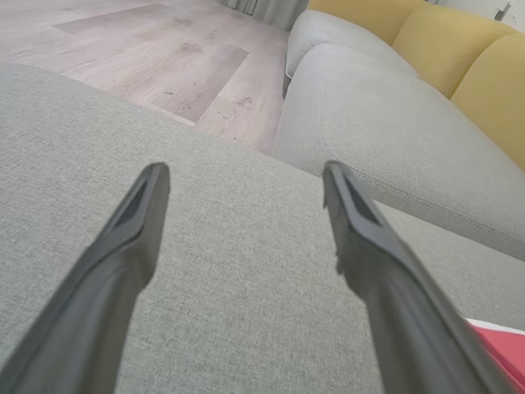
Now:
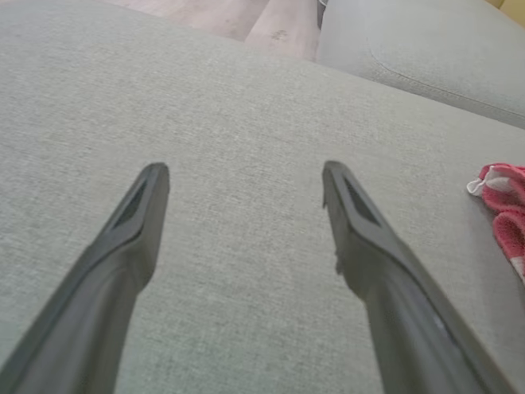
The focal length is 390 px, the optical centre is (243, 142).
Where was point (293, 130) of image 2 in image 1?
[225, 248]
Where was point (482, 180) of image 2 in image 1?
hidden
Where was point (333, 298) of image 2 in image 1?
out of view
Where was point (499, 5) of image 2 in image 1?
[450, 95]
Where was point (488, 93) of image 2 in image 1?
[434, 192]
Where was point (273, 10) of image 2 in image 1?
[241, 77]
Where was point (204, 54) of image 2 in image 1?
[149, 148]
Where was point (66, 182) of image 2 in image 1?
out of view
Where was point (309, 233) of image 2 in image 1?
[222, 389]
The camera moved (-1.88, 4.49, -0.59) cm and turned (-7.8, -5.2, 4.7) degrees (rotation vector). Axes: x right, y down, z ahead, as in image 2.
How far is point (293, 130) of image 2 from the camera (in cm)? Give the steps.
In image 1: (225, 248)
Lens distortion: small
With the camera's turn undone = (225, 248) rotated by (7.8, 5.2, -4.7) degrees = (267, 192)
Shift in y = 192 - 130 = 62 px
Pixels from centre = 192 - 142 = 50 px
Depth = (focal length * move down - pixels from centre * move ahead) / shift = (390 * 4.49 - 50 * (-0.59)) / 62 = (1751.1 - (-29.5)) / 62 = 1780.6 / 62 = 28.7 cm
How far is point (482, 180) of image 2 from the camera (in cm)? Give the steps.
In image 1: hidden, so can't triangulate
Depth: about 26.7 cm
